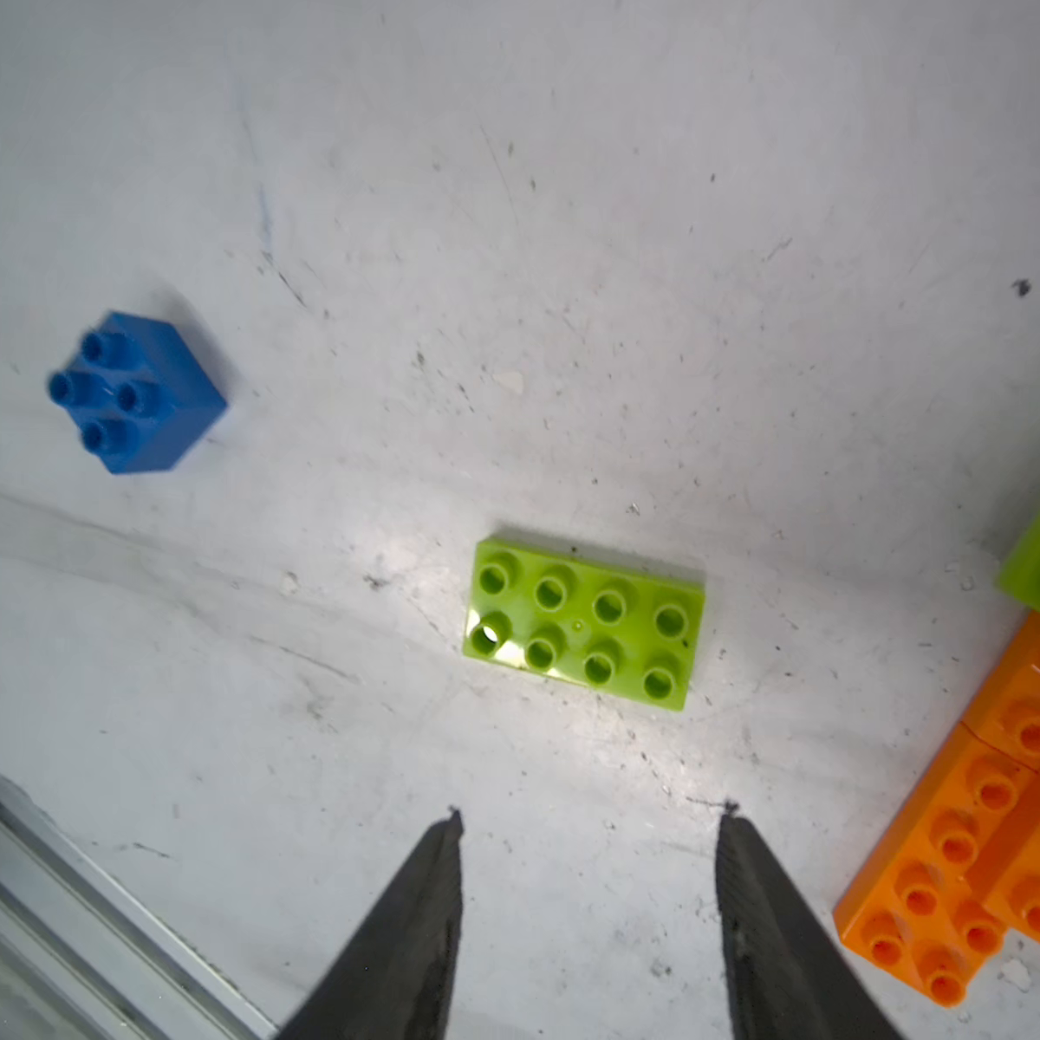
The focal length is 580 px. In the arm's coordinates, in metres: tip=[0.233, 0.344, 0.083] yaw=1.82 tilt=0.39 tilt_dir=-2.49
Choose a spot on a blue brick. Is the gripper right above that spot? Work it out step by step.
Blue brick: at (135, 392)
Spot straight below the gripper: (635, 703)
Error right in the picture ≈ -0.142 m
Error up in the picture ≈ 0.075 m
Picture right, in the arm's axes = (cos(yaw), sin(yaw)) = (cos(1.82), sin(1.82)) = (-0.247, 0.969)
Picture up, in the arm's axes = (-sin(yaw), cos(yaw)) = (-0.969, -0.247)
Move = error right × picture right + error up × picture up = -0.142 × (-0.247, 0.969) + 0.075 × (-0.969, -0.247) = (-0.038, -0.156) m
Goal = tip + move = (0.233, 0.344) + (-0.038, -0.156) = (0.195, 0.188) m
Distance to move = √((-0.038)² + (-0.156)²) = 0.161 m
Lined up (within 0.02 m)? 0.161 ≥ 0.02, so no
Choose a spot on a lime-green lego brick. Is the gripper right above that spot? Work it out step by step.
Lime-green lego brick: at (568, 619)
Spot straight below the gripper: (635, 703)
Error right in the picture ≈ -0.019 m
Error up in the picture ≈ 0.020 m
Picture right, in the arm's axes = (cos(yaw), sin(yaw)) = (cos(1.82), sin(1.82)) = (-0.247, 0.969)
Picture up, in the arm's axes = (-sin(yaw), cos(yaw)) = (-0.969, -0.247)
Move = error right × picture right + error up × picture up = -0.019 × (-0.247, 0.969) + 0.020 × (-0.969, -0.247) = (-0.015, -0.023) m
Goal = tip + move = (0.233, 0.344) + (-0.015, -0.023) = (0.218, 0.321) m
Distance to move = √((-0.015)² + (-0.023)²) = 0.027 m
Lined up (within 0.02 m)? 0.027 ≥ 0.02, so no
